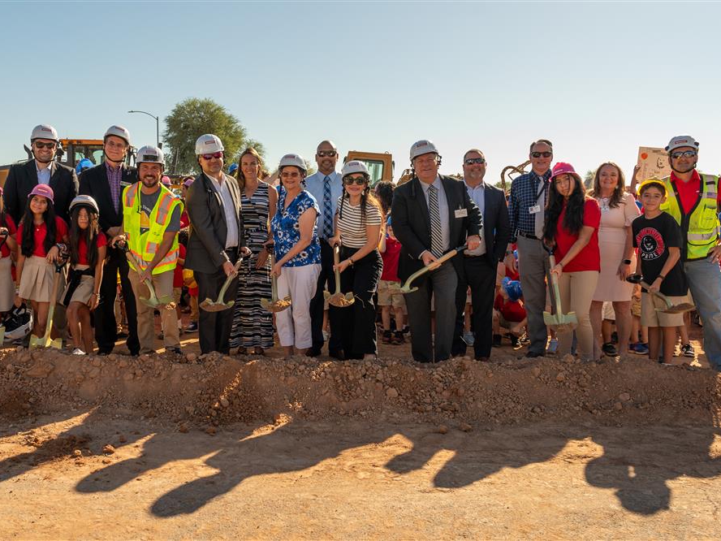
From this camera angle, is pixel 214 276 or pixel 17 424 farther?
pixel 214 276

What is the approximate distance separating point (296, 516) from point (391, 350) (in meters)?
3.88

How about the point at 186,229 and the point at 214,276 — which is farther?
the point at 186,229

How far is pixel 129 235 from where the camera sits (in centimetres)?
531

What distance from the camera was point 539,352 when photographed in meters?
5.62

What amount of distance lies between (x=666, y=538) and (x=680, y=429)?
6.03ft

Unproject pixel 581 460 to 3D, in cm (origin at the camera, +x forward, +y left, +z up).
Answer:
(382, -138, -119)

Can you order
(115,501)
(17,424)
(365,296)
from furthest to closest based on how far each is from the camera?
(365,296) > (17,424) > (115,501)

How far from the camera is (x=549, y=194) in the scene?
5.38 meters

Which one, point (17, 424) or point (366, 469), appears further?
point (17, 424)

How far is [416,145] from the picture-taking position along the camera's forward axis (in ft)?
16.8

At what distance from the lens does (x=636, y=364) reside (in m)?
5.04

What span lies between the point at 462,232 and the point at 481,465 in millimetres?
2168

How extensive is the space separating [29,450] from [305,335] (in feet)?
7.66

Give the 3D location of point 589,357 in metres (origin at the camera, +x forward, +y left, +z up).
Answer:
(5.32, -1.99, -0.76)

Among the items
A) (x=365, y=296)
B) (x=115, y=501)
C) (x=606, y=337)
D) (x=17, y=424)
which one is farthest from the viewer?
(x=606, y=337)

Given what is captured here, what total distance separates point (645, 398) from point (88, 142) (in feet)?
49.1

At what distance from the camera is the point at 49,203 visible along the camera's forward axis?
5447 millimetres

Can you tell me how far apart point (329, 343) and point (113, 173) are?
2.61m

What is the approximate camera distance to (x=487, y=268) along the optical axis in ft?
18.1

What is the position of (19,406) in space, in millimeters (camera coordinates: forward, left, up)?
(4583, 2586, -1033)

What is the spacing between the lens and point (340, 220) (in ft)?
17.7

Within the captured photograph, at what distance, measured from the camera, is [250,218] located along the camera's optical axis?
225 inches
